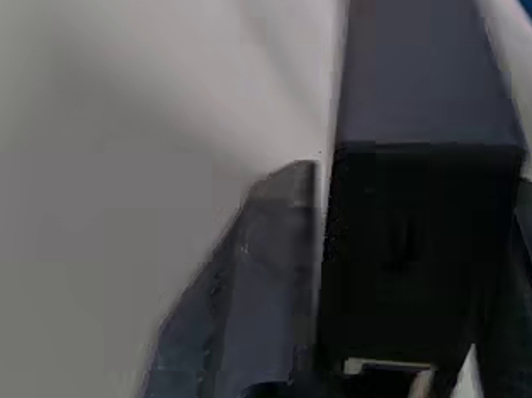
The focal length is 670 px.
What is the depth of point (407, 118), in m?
0.072
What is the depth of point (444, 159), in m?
0.068
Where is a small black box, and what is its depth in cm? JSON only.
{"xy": [429, 152], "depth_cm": 6.8}
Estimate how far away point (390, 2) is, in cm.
9.3
